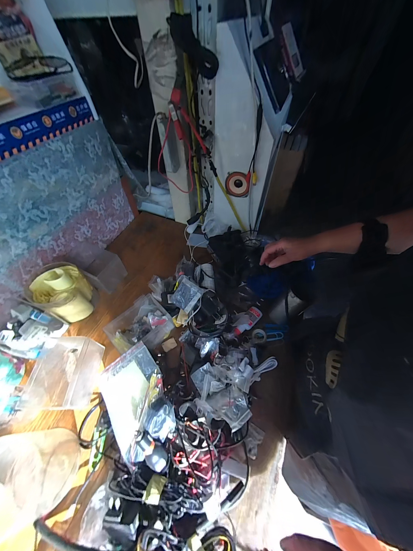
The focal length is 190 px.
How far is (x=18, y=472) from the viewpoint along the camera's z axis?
1.238 feet

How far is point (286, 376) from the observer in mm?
457

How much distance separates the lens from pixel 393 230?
1.141 feet

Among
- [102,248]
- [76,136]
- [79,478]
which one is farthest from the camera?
[102,248]

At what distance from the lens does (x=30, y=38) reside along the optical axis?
44.4 centimetres

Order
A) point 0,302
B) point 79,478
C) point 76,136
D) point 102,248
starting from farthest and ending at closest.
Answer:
1. point 102,248
2. point 76,136
3. point 0,302
4. point 79,478

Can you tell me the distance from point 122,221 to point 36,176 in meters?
0.303

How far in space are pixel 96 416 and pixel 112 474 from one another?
0.114 m

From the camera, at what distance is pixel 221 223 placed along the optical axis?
67.5 cm

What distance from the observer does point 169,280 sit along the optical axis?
1.982ft

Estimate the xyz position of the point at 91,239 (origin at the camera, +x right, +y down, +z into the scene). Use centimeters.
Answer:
(-38.2, -11.9, 63.5)

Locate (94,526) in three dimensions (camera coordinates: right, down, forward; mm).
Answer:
(-188, 421, 320)

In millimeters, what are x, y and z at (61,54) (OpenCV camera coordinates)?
(-347, -529, 456)

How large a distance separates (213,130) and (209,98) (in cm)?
6.5

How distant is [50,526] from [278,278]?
0.659m

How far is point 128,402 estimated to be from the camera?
38.0cm

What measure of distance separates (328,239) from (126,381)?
20.07 inches

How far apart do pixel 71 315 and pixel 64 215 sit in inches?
11.01

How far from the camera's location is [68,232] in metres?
0.559

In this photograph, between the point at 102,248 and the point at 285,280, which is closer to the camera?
the point at 285,280

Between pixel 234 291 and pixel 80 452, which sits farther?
pixel 234 291

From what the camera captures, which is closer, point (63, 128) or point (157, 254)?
point (63, 128)

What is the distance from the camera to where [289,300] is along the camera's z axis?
0.456m
